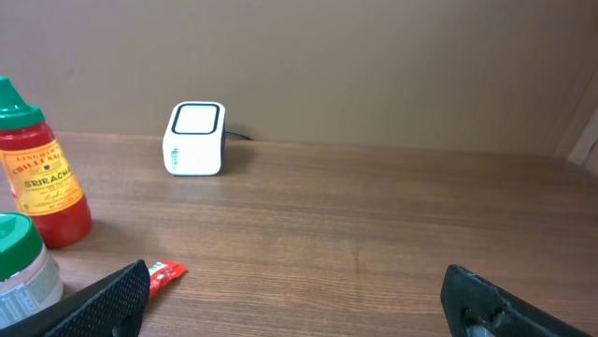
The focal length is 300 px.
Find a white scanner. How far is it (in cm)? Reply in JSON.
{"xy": [193, 136], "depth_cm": 47.6}
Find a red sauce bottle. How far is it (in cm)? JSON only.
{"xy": [49, 196], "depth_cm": 31.0}
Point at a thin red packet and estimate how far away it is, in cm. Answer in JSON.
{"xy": [166, 271], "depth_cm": 30.5}
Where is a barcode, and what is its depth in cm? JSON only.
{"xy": [17, 305], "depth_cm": 23.7}
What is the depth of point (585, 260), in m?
0.36
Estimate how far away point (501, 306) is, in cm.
6.9
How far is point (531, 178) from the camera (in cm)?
54.1
